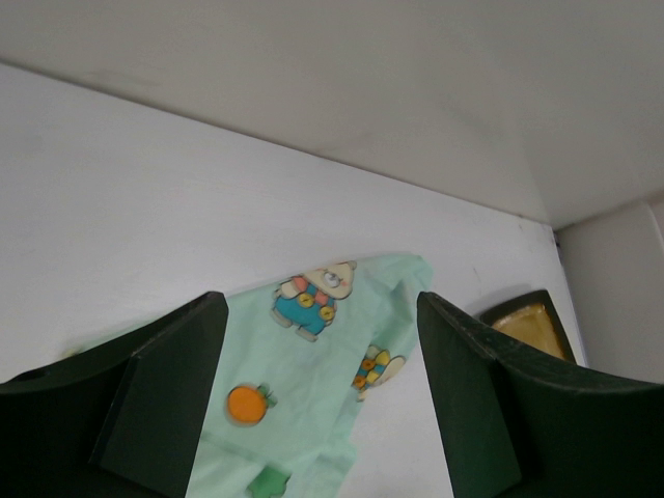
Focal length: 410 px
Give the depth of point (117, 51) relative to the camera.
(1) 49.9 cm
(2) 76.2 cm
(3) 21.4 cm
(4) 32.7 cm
4

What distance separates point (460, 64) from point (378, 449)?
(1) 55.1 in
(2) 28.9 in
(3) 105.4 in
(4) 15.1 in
4

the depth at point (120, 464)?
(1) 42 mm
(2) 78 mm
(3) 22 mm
2

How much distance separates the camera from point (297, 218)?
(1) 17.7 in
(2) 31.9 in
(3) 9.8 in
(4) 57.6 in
1

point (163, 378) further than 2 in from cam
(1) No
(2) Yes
2

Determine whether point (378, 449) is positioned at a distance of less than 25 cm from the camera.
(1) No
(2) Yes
1

